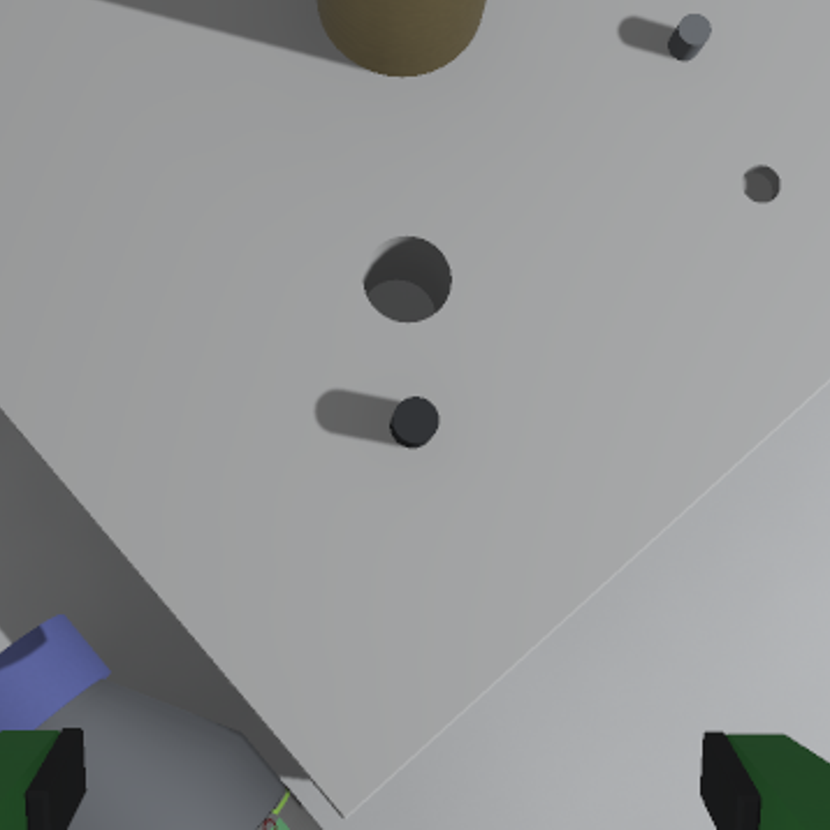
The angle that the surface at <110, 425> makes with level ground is 0°.
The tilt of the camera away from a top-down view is 8°.
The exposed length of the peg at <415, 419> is 1 cm.
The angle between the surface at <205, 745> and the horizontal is 69°.
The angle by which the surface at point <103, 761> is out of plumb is 51°.
